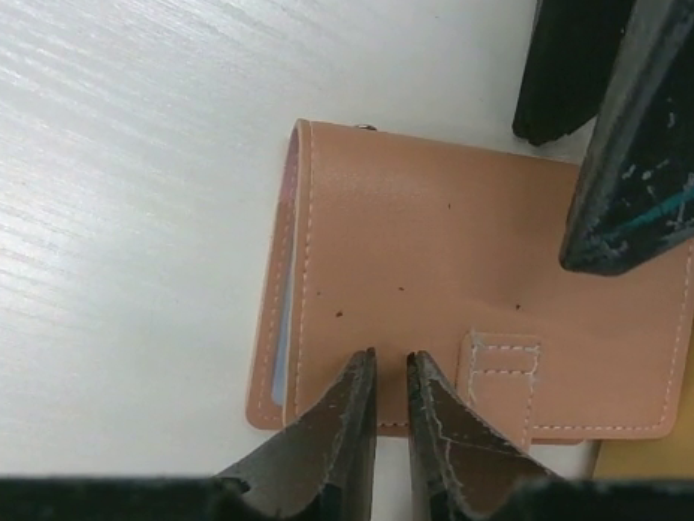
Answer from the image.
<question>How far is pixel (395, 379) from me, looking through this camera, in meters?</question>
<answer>0.151 meters</answer>
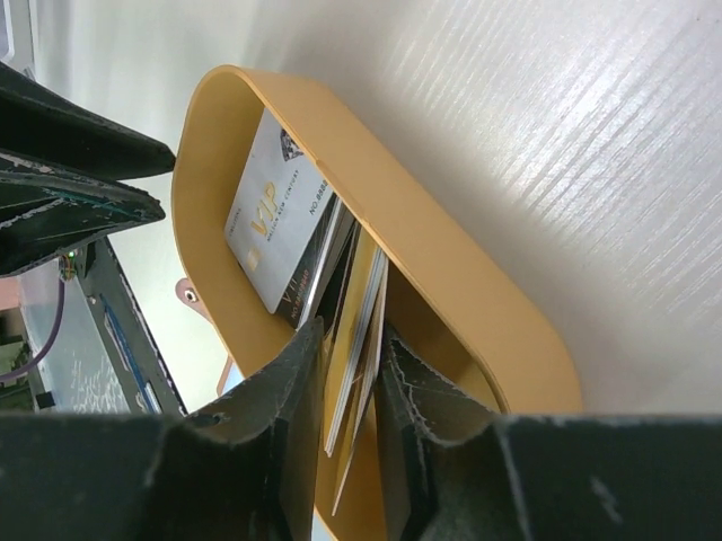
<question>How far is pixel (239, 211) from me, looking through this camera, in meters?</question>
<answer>0.225 meters</answer>
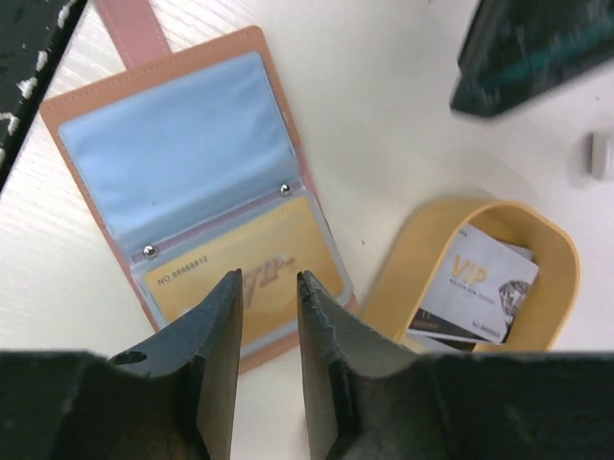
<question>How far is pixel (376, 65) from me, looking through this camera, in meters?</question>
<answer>0.222 meters</answer>
